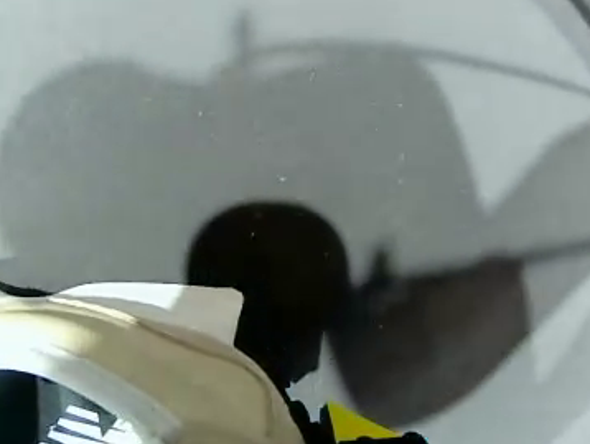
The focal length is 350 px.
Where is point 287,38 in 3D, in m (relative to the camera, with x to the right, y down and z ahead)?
(-0.004, -0.087, 0.148)

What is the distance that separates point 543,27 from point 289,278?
0.846ft

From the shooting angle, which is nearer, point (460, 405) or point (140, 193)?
point (140, 193)

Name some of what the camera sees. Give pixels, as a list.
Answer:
- beige shoe (127, 377)

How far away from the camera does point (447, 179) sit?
16.2 centimetres

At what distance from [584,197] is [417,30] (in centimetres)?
16.1

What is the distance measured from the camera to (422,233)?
15.8 centimetres

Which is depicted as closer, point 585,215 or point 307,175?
point 307,175

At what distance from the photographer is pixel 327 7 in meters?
0.15

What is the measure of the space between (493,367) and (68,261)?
229 millimetres

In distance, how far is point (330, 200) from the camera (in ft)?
0.49

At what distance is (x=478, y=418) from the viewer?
0.541ft

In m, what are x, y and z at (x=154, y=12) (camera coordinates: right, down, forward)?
(-0.068, -0.104, 0.137)

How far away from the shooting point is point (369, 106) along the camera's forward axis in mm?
155

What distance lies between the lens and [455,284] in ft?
0.53

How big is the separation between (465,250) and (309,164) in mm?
90

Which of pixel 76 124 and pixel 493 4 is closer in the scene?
pixel 76 124

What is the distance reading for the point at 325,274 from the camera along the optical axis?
0.491 ft
